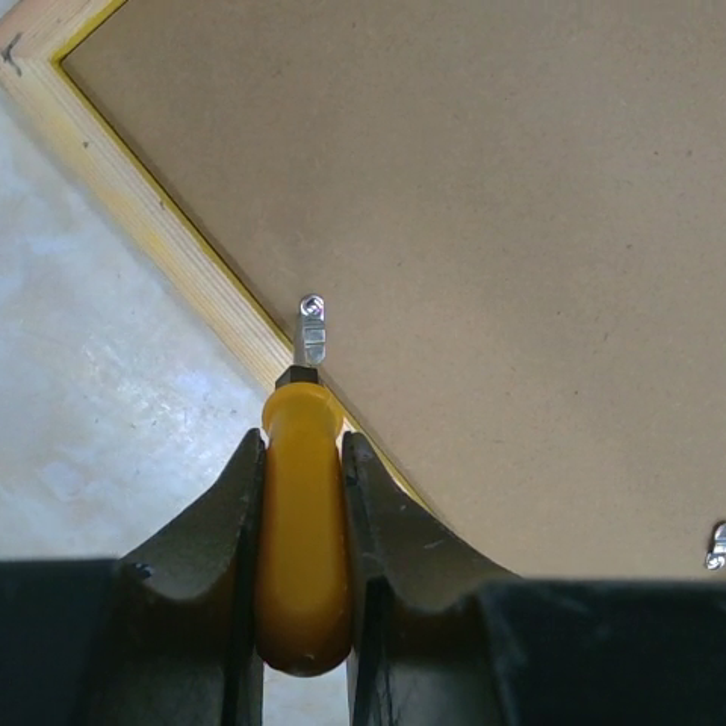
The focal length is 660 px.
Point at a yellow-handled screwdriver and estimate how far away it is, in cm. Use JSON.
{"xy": [301, 573], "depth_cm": 9.6}
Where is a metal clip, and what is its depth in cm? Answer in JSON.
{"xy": [725, 530], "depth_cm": 26.0}
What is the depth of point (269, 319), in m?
0.224
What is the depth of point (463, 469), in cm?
24.7
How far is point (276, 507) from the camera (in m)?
0.110
